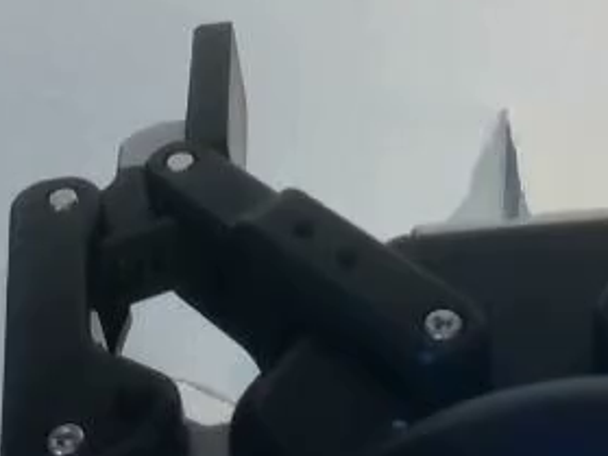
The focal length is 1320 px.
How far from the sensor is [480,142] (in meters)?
0.71

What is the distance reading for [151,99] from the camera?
0.70m

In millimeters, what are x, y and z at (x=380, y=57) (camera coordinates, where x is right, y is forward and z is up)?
(39, 674, 87)

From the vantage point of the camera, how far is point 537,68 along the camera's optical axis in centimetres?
67.6

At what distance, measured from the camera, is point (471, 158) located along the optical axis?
723mm

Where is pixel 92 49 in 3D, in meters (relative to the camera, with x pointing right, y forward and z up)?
(-0.107, 0.673, 0.091)

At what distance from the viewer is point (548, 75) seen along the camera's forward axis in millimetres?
679

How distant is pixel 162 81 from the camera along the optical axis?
688 mm

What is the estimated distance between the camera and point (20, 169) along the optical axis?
2.423 ft

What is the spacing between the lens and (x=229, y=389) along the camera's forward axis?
881 millimetres

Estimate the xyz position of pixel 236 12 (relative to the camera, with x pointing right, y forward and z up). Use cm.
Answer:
(-3.3, 65.4, 10.7)

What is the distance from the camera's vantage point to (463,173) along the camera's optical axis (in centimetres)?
73.1
